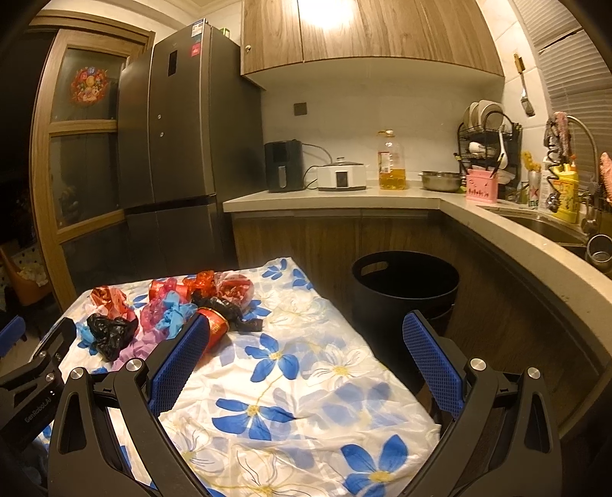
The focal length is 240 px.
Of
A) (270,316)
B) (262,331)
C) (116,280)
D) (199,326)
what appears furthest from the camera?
(116,280)

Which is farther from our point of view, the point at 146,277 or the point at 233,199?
the point at 146,277

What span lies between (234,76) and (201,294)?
122.3 centimetres

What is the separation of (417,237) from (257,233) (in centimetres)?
72.5

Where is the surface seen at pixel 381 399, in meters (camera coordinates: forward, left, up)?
(0.244, -0.097, -0.188)

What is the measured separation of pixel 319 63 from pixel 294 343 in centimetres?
130.3

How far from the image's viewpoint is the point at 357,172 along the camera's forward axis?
1161mm

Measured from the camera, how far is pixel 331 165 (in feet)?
3.846

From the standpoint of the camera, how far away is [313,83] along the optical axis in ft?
4.208

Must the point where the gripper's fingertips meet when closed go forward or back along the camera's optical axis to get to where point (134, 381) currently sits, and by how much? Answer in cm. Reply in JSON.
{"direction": "back", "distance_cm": 7.4}

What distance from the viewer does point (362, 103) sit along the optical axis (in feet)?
4.146

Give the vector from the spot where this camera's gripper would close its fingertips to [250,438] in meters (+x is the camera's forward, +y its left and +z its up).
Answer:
(0.078, 0.064, -0.184)

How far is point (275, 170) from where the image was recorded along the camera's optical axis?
4.128 ft

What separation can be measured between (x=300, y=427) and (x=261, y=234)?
946 mm

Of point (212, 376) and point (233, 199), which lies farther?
point (233, 199)

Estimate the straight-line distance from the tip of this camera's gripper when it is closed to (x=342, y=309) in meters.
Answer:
1.053

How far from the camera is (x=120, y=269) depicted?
47.12 inches

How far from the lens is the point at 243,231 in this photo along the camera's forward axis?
1.120m

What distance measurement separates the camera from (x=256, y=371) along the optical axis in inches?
12.11

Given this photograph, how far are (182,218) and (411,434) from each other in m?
1.150

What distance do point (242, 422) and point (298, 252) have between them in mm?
882

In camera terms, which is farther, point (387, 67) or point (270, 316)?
point (387, 67)

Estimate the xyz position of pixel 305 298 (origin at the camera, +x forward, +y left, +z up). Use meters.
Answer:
(0.517, -0.003, -0.105)

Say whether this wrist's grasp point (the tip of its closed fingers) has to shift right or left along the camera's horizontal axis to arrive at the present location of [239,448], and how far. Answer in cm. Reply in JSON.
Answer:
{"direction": "left", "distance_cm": 7.5}

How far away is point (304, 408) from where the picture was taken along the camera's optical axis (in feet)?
0.805

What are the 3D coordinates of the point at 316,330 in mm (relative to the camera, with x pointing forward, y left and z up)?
(384, -21, -135)

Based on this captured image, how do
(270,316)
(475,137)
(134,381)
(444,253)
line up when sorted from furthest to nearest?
1. (475,137)
2. (444,253)
3. (270,316)
4. (134,381)
